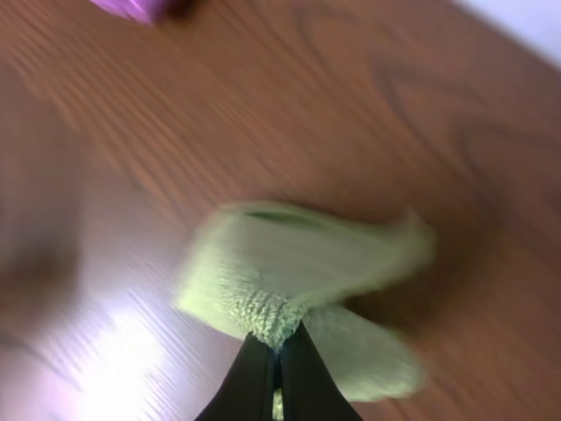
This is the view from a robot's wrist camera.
Q1. what depth is the point at (525, 240) at
A1. 33.3 cm

Q2. How much distance separates the camera from the point at (137, 311)?
A2. 35.9 cm

Q3. What depth would a depth sensor at the camera report for the point at (397, 23)?
A3. 37.2 cm

Q4. Along the viewing direction, how far away is the point at (112, 370)?
A4. 35.4 cm

